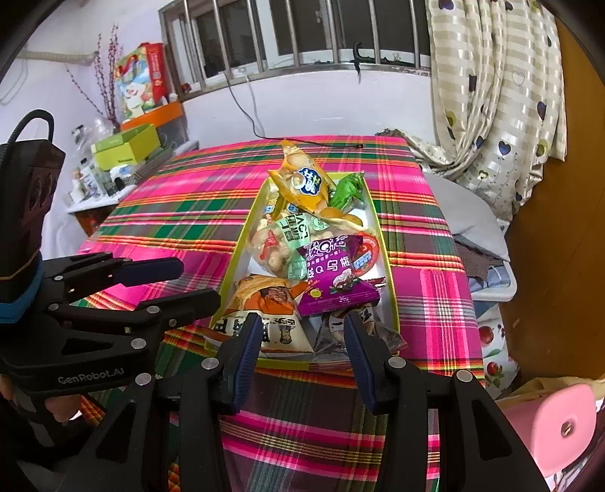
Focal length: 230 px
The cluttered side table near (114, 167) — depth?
Estimated at 0.618 meters.
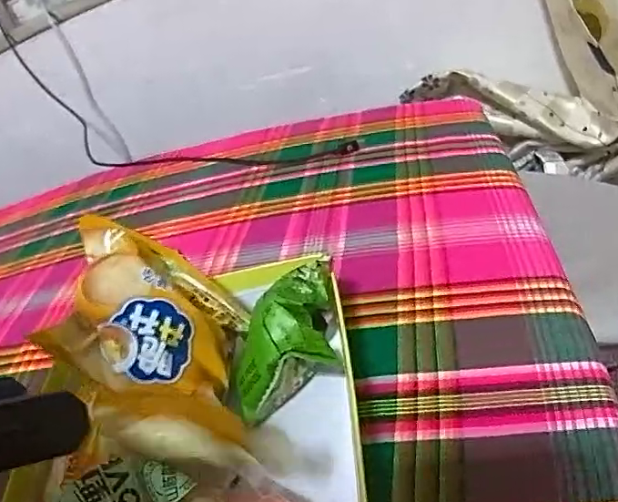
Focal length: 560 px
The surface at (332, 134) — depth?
Estimated at 0.548 meters.
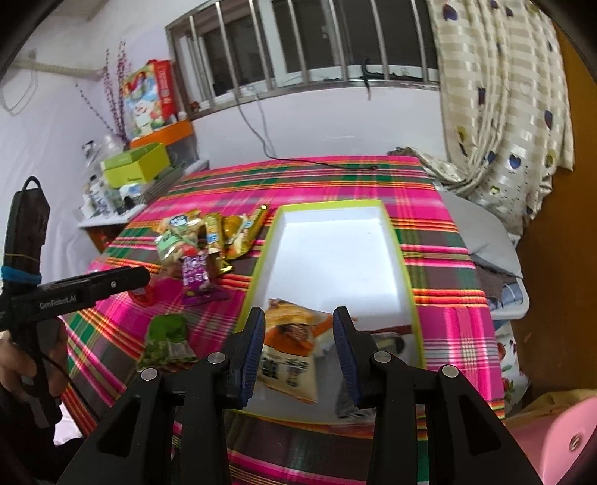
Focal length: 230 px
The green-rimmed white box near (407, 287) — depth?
Estimated at 0.194 meters.
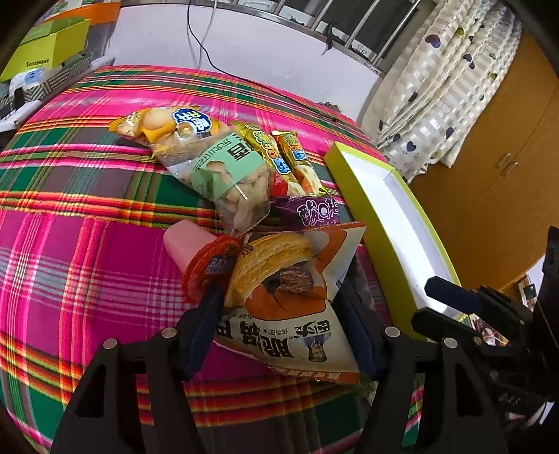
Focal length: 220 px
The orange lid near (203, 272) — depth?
Estimated at 0.101 meters.
